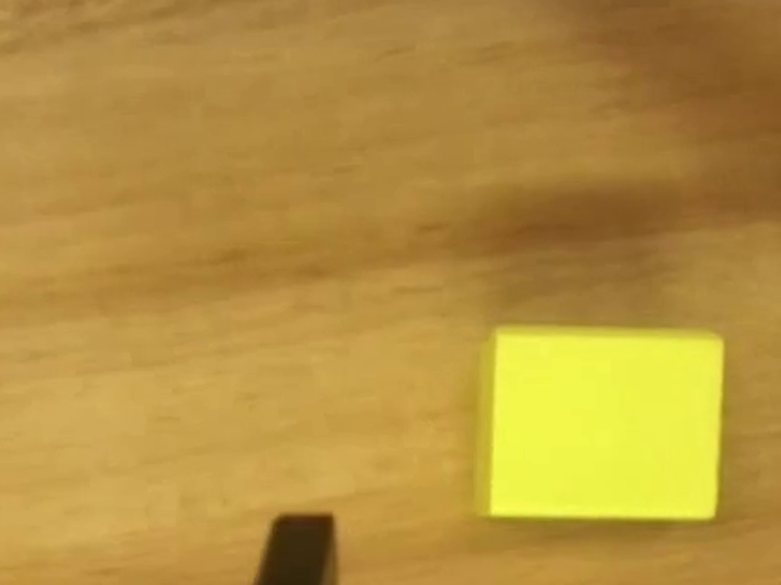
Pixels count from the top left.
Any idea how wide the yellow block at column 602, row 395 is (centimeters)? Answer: 3.5 centimeters
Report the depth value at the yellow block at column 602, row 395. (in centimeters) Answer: 19.5 centimeters
